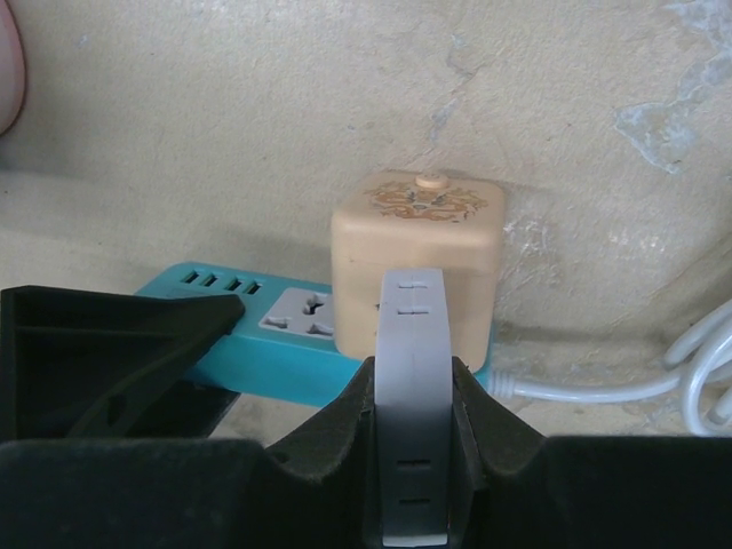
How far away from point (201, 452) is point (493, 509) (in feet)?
0.131

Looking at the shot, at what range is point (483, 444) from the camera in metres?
0.079

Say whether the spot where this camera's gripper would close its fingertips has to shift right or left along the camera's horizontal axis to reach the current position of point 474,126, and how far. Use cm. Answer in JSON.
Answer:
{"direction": "right", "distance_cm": 2.7}

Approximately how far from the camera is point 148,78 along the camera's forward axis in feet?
0.715

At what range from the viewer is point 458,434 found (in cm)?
9.4

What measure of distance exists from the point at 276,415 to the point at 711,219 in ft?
0.798

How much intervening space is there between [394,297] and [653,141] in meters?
0.121

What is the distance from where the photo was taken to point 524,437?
8.1cm

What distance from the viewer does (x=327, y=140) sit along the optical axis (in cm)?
20.8

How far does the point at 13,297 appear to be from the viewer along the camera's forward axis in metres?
0.178

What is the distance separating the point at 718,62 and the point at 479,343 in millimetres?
126

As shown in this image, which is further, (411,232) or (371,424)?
(411,232)

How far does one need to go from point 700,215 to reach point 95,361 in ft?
0.742

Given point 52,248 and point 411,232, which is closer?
point 411,232

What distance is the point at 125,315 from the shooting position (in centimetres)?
19.9

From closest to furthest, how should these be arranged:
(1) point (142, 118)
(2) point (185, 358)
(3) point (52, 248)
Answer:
(2) point (185, 358)
(1) point (142, 118)
(3) point (52, 248)

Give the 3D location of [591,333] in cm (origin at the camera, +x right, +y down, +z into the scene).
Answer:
(10.3, 2.7, 21.6)

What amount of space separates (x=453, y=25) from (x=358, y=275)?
9.6cm

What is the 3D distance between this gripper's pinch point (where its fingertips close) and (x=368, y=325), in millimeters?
33

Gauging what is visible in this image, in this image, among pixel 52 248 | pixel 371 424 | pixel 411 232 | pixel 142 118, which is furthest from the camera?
pixel 52 248

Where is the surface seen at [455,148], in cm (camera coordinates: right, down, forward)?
(3.6, -5.0, 19.5)

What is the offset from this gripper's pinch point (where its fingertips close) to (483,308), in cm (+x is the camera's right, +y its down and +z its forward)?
(2.4, -1.7, 1.3)

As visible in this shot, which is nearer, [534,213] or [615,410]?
[534,213]

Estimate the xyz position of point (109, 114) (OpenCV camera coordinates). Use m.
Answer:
(-0.112, -0.070, 0.231)

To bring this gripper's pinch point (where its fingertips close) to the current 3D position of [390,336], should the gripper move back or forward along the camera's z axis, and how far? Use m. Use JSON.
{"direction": "back", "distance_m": 0.032}

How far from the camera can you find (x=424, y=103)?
19.1 cm

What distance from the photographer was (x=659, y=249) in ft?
0.625
